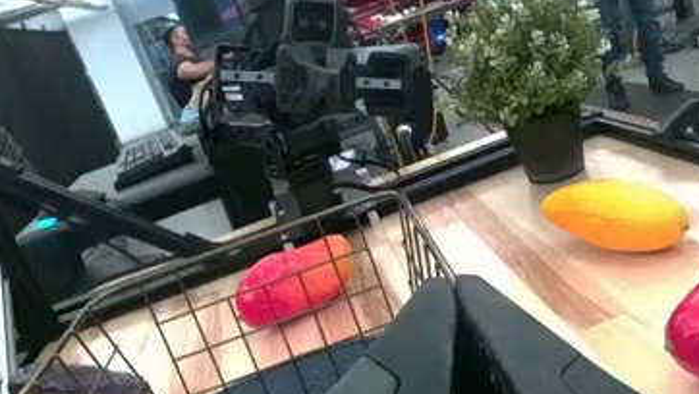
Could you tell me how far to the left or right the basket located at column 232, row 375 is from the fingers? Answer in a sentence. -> Compared with the fingertips, the basket located at column 232, row 375 sits off to the side by 14.4 centimetres left.
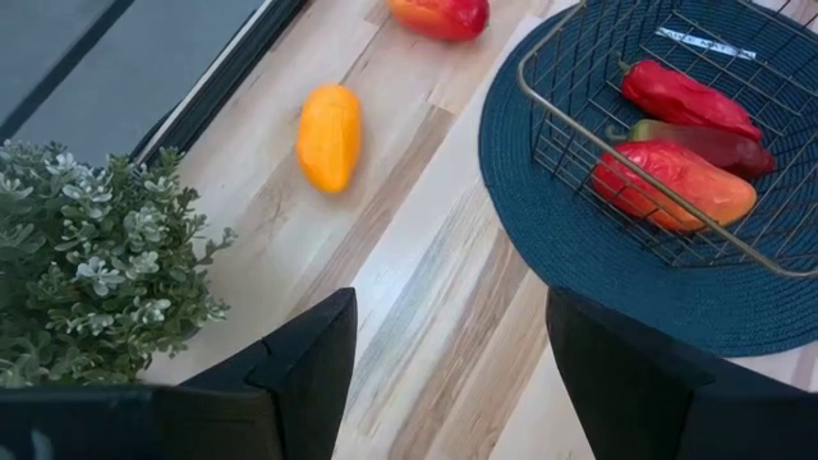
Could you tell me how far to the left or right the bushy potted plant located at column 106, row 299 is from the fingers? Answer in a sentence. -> Compared with the fingertips, the bushy potted plant located at column 106, row 299 sits off to the side by 17.7 centimetres left.
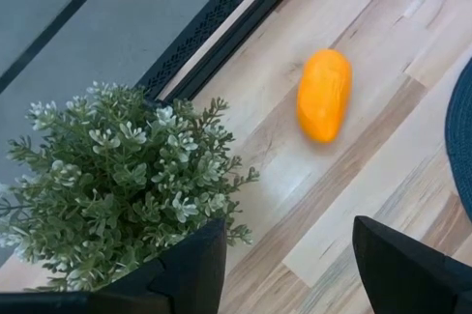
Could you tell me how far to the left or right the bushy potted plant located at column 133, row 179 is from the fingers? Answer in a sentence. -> Compared with the fingertips, the bushy potted plant located at column 133, row 179 sits off to the side by 9.1 centimetres left.
